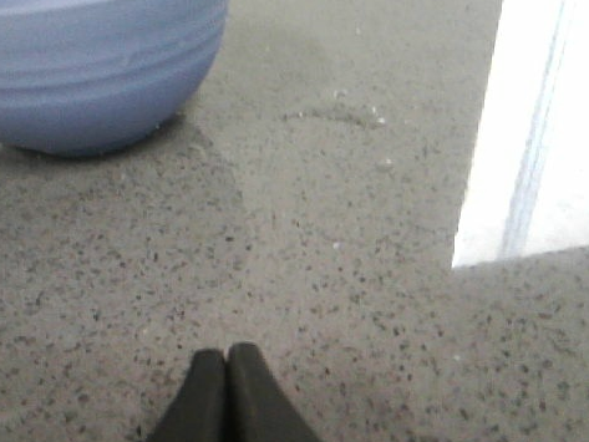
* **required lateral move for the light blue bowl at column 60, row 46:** left
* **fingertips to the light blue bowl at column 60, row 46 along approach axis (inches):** 4.4
